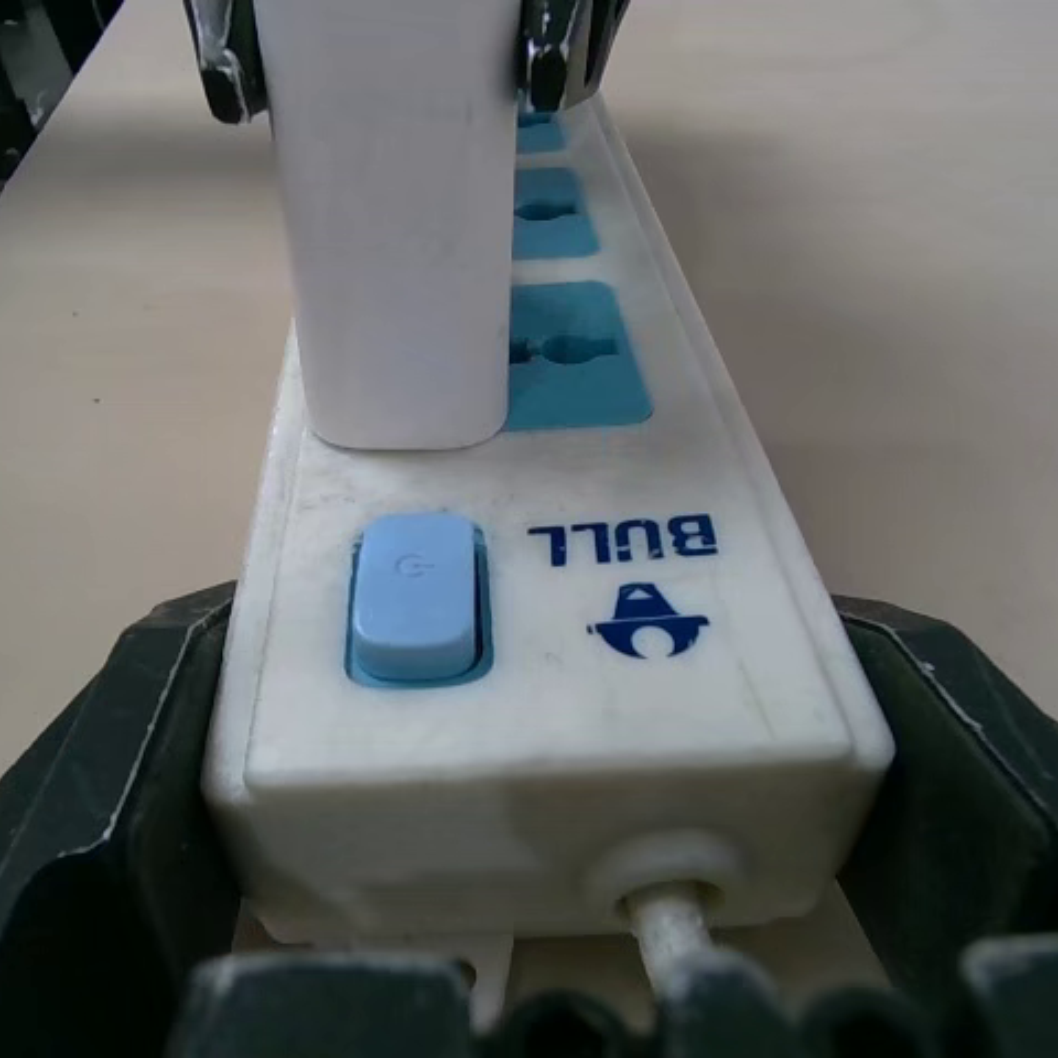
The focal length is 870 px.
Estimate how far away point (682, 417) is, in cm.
9.4
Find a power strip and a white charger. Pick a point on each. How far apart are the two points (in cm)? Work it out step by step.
Power strip: pixel (638, 532), depth ≈ 8.2 cm
White charger: pixel (397, 245), depth ≈ 8.0 cm
Gap across the image ≈ 3.5 cm
Depth gap = 8.2 − 8.0 = 0.2 cm
Total distance = √(gap across the image² + depth gap²) = √(3.5² + 0.2²) = 3.5 cm
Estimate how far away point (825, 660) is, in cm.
7.1
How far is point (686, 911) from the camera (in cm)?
7.3
